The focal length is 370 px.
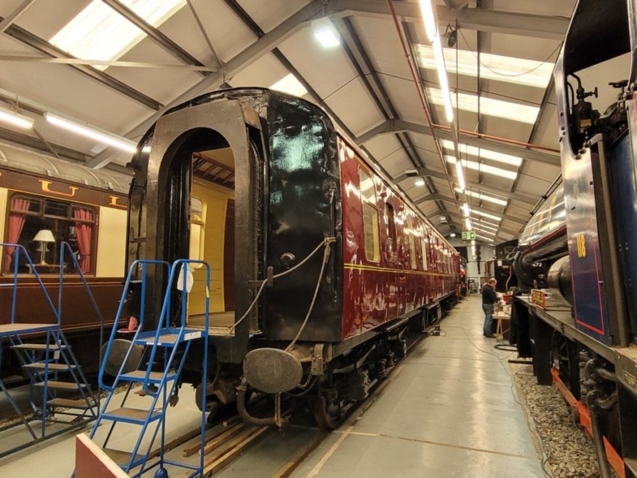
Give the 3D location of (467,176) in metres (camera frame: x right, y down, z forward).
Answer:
(6.47, -2.72, 16.25)

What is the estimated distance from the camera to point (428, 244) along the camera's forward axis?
9.51 m

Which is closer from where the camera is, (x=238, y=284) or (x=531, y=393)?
(x=238, y=284)

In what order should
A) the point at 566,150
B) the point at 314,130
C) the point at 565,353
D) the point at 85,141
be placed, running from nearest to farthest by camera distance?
the point at 566,150 → the point at 314,130 → the point at 565,353 → the point at 85,141

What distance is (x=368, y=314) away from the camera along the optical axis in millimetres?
4023

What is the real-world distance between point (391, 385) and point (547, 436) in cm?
234

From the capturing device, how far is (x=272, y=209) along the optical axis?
364 centimetres

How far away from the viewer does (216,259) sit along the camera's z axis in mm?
5707

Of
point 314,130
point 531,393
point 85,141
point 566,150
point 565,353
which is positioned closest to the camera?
point 566,150

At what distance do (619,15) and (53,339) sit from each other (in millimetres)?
7132

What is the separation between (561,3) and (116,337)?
8.19 metres

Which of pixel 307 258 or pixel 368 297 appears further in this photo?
pixel 368 297

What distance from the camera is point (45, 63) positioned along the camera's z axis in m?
7.32

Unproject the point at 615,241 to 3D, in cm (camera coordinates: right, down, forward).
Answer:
(176, 2, 222)

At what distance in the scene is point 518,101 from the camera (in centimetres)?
856

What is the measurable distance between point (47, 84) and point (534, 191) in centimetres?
1571

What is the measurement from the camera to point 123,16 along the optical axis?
22.0ft

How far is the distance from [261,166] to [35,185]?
12.5ft

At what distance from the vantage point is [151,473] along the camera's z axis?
126 inches

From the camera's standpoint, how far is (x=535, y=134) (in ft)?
32.0

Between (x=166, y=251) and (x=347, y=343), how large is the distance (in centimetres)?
205

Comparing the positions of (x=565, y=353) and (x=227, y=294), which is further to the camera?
(x=227, y=294)

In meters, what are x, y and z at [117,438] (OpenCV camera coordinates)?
(-2.14, 2.13, 3.99)
